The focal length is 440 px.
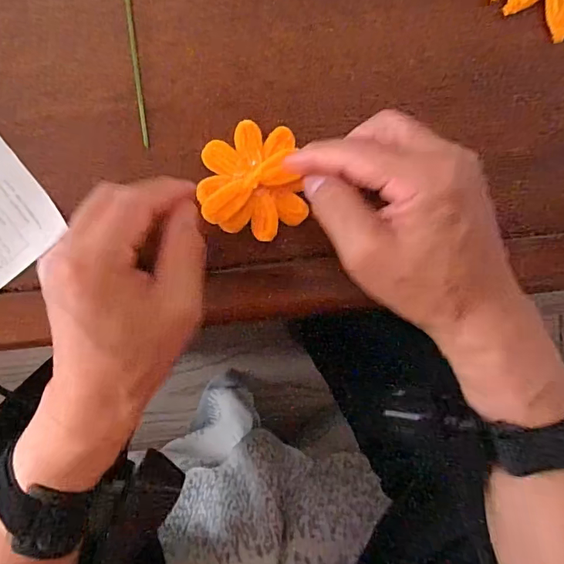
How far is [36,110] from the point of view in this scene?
0.280 m

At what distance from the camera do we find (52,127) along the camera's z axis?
28.2cm

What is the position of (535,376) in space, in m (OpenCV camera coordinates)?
(0.127, 0.047, 0.243)

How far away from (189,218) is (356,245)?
9.4 cm

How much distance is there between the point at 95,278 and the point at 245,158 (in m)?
0.142

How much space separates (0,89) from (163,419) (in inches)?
26.03

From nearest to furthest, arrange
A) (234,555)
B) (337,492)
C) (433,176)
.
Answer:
1. (433,176)
2. (234,555)
3. (337,492)

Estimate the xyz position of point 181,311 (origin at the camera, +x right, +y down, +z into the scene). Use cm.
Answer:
(-5.4, 1.5, 22.8)

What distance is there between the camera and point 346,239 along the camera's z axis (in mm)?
239

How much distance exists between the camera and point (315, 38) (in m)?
0.296

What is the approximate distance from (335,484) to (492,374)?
1.337 feet

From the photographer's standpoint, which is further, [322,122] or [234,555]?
[234,555]

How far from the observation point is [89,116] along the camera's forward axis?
28.3 cm

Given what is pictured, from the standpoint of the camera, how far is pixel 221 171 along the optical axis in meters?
0.294

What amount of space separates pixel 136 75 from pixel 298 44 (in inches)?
4.48

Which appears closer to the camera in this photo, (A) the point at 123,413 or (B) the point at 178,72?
(A) the point at 123,413

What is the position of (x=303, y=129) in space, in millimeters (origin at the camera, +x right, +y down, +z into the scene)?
(14, -108, 306)

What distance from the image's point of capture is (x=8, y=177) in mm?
283

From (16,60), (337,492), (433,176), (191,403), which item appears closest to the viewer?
(433,176)

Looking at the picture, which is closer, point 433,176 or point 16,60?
point 433,176

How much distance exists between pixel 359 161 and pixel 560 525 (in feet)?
0.724

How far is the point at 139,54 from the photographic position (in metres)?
0.282

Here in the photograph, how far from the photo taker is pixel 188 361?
2.626 ft
